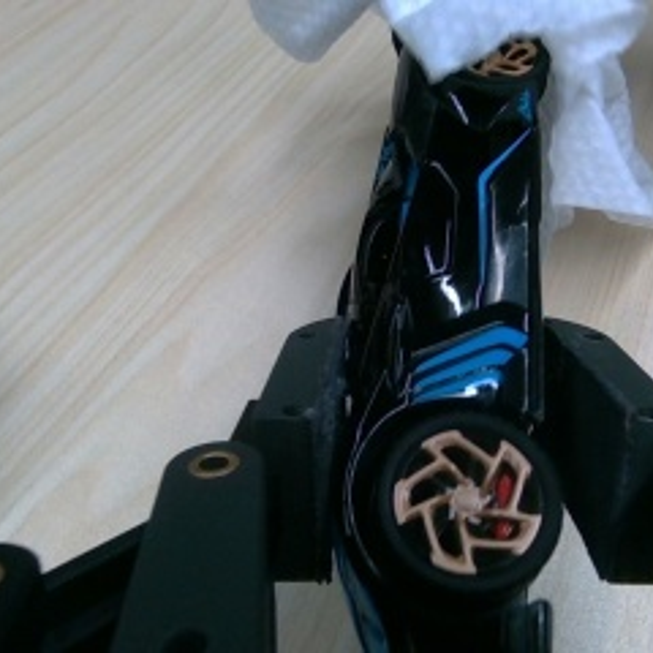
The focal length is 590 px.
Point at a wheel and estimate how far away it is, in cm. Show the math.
Location: (469, 512)
Edges: (467, 412), (467, 605)
Span in pixels = 605 - 412 = 193 px
True span ≈ 2.3 cm
Distance from the camera = focal length · true span / span in pixels = 590 · 2.3 / 193 = 7.0 cm
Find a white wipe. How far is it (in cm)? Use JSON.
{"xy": [597, 170], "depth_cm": 13.9}
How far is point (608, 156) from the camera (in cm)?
13.6
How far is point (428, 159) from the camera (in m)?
0.09
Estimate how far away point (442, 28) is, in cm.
9.6
